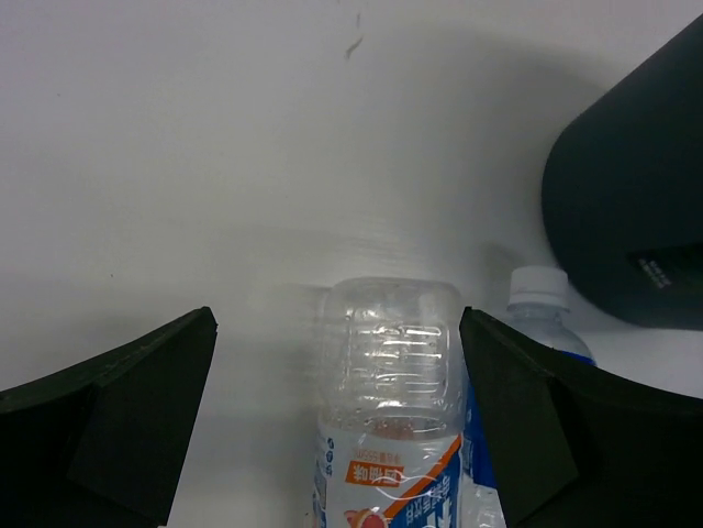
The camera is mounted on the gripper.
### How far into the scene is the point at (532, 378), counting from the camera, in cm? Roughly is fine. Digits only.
9

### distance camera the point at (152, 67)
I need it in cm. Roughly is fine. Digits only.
25

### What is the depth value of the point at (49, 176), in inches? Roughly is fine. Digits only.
9

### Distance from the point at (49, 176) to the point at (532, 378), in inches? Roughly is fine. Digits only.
10

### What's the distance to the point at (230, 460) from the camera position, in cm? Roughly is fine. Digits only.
22

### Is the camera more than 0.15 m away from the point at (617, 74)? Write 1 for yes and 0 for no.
1

